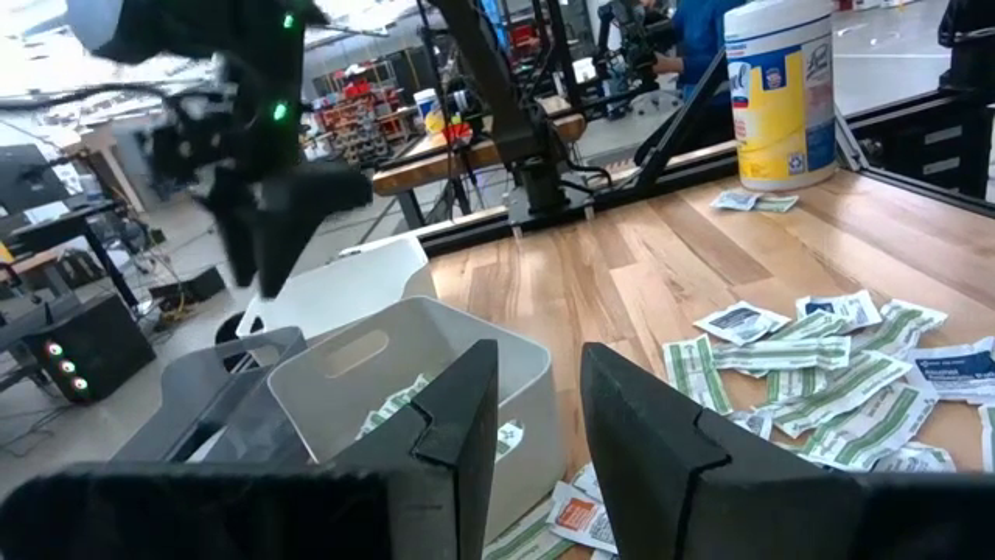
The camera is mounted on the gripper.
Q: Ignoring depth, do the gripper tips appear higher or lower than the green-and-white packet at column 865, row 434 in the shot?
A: The gripper tips are higher in the shot.
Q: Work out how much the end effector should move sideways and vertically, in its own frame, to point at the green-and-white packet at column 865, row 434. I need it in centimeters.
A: Move the gripper 18 cm to the right and 11 cm down.
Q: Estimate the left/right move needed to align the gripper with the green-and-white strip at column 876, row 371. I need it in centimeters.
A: 21 cm to the right, roughly.
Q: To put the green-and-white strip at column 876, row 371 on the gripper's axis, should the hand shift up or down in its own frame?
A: To aim directly at the green-and-white strip at column 876, row 371, the end effector must shift, in its own frame, down.
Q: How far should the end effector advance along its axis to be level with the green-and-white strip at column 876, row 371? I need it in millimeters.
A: About 163 mm, forward only.
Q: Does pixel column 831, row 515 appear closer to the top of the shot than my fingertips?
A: No.
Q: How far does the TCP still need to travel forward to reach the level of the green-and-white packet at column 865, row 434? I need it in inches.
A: 5 in from the fingertips.
